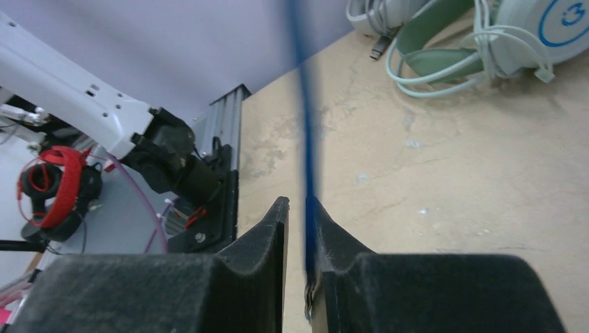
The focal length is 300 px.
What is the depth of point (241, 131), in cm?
56.5
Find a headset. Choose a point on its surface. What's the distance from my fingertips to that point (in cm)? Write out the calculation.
Where the fingertips would meet: pixel (296, 202), depth ≈ 15.0 cm
Headset: pixel (72, 185), depth ≈ 66.5 cm
Ahead = object depth - fingertip depth = 66.5 - 15.0 = 51.5 cm
Right of the fingertips ≈ -50.6 cm
Down from the fingertips ≈ 1.6 cm
Straight-line distance = √(ahead² + right² + down²) = √(51.5² + (-50.6)² + 1.6²) = 72.2 cm
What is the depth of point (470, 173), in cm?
28.0
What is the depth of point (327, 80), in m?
0.505
